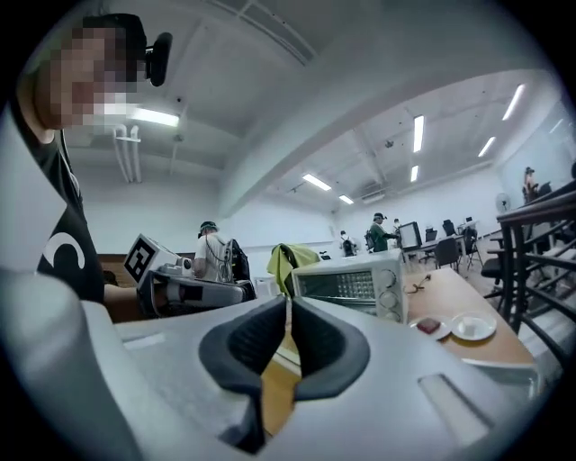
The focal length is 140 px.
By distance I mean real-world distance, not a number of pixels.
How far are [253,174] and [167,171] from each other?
6.962 ft

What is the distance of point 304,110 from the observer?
126.4 cm

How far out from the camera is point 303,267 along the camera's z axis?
614mm

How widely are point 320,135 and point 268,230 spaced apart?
9.184ft

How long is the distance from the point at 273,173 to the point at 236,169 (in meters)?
1.058

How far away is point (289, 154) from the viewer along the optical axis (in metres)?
1.444

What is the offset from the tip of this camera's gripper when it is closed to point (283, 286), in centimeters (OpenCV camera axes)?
(-2.3, 27.3, 65.7)

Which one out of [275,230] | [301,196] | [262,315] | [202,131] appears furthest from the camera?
[301,196]

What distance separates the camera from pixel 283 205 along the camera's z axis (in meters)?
4.325

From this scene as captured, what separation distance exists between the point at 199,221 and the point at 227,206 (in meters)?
0.692

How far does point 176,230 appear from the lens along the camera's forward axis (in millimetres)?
2194

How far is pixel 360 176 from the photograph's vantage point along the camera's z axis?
425.4 cm

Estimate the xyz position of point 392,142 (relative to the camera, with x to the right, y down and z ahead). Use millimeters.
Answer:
(2179, -1860, 2140)

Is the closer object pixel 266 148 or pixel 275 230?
pixel 266 148

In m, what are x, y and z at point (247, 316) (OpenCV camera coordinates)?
(-0.024, 0.049, 0.069)

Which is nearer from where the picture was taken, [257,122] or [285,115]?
[285,115]

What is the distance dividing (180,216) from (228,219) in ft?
3.381

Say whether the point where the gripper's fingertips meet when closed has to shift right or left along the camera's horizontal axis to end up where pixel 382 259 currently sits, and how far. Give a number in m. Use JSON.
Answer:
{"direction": "right", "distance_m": 0.282}

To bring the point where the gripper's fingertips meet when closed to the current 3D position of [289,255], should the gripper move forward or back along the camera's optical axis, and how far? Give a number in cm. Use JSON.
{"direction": "forward", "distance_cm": 73.8}

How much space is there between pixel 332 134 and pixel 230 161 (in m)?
2.160

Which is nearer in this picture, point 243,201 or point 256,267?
point 243,201

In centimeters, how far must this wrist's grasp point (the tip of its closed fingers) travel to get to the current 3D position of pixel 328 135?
158.1

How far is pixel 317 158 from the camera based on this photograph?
3.275m

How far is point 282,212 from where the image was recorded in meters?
4.187

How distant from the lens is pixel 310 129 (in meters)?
1.229

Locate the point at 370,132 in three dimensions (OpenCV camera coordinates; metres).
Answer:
(1.868, -2.264, 2.446)

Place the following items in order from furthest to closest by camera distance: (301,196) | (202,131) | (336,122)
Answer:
(301,196)
(202,131)
(336,122)
